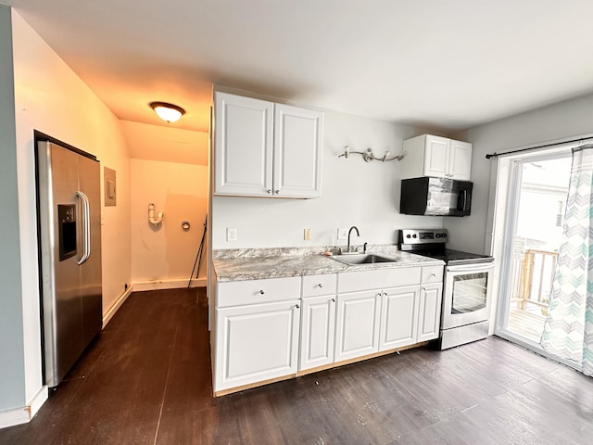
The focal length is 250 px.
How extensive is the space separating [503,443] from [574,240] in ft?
5.86

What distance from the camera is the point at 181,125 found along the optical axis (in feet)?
11.1

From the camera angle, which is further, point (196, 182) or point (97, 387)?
point (196, 182)

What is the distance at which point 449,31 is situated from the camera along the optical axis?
1.46 m

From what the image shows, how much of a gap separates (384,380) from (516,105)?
2.80 metres

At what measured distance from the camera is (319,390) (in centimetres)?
191

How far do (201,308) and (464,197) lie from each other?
11.6ft

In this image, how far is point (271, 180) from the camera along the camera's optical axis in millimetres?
2135

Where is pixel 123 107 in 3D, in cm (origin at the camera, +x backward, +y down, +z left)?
(-284, -130, 194)

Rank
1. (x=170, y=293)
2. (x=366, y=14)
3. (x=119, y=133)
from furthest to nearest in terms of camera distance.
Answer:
(x=170, y=293) > (x=119, y=133) > (x=366, y=14)

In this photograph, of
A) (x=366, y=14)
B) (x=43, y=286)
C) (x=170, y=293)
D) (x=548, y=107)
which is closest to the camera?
(x=366, y=14)

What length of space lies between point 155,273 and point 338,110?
3.57 metres

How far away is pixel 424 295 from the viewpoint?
2.44 metres

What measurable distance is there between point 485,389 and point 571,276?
1272 mm

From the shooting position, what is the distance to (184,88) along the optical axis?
2.29 meters

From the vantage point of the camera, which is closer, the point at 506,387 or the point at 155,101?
the point at 506,387

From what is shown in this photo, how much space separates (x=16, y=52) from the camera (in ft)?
4.72

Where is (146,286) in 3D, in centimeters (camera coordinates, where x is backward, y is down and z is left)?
(-391, 100, 231)

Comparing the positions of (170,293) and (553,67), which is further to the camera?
(170,293)

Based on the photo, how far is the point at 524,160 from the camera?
2715mm

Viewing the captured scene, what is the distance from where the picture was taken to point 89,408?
1.65 metres

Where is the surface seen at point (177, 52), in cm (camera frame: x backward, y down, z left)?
(-176, -118, 83)

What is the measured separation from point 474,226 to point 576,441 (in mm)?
2012
